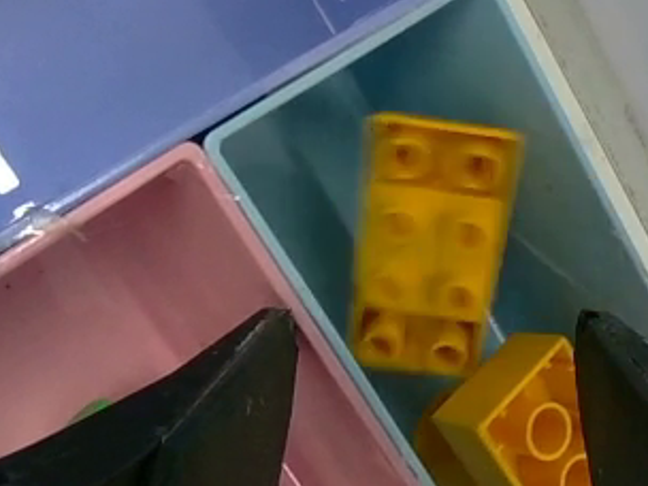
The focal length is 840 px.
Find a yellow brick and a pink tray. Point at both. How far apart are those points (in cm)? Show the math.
Yellow brick: pixel (435, 239), depth ≈ 17.8 cm
Pink tray: pixel (13, 342), depth ≈ 18.4 cm
Offset in the image plane ≈ 9.6 cm
Depth offset = 18.4 - 17.8 = 0.6 cm
Distance = √(offset in the image plane² + depth offset²) = √(9.6² + 0.6²) = 9.6 cm
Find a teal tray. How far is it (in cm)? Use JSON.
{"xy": [301, 192], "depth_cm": 22.3}
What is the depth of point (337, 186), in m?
0.229
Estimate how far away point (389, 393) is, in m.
0.229
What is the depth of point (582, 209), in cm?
19.7
